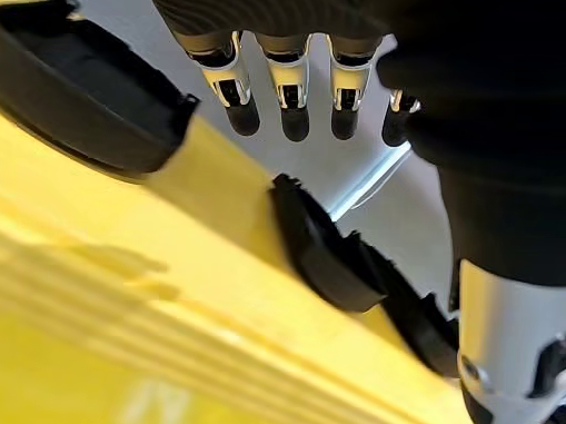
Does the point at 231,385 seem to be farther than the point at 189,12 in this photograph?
Yes

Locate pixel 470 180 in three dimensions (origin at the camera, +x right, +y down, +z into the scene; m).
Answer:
(0.033, -0.005, 0.059)

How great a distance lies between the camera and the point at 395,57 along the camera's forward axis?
0.063 metres

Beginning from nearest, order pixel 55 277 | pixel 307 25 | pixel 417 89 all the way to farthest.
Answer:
pixel 417 89
pixel 307 25
pixel 55 277

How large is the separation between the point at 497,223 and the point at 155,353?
167 mm

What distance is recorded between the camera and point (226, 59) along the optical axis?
0.484ft

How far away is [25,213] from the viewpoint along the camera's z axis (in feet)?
0.500

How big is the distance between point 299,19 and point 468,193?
2.14 inches

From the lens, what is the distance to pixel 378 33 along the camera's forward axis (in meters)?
0.081

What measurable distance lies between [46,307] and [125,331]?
1.30 inches

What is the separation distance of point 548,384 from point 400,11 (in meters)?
0.078

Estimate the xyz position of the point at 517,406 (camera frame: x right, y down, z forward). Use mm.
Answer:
(52, 43, 71)

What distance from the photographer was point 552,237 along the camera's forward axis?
0.181ft

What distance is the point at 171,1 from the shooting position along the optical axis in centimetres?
9.1

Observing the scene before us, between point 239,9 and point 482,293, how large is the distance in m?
0.084

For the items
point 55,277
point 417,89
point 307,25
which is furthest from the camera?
point 55,277

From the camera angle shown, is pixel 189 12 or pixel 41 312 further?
pixel 41 312

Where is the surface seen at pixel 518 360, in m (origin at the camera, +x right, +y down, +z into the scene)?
(0.049, 0.031, 0.068)

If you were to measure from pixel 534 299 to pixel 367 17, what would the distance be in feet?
0.202

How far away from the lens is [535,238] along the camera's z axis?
0.186ft

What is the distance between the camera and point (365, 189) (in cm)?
107.3

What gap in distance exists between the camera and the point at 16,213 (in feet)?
0.490

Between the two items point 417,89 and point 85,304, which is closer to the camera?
point 417,89
